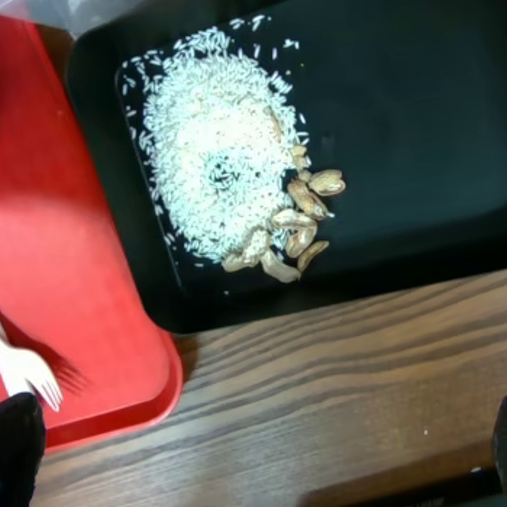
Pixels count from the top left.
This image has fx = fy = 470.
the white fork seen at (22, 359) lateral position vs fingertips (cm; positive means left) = +18.9
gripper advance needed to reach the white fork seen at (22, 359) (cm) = 21.5
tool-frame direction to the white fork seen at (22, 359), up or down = down
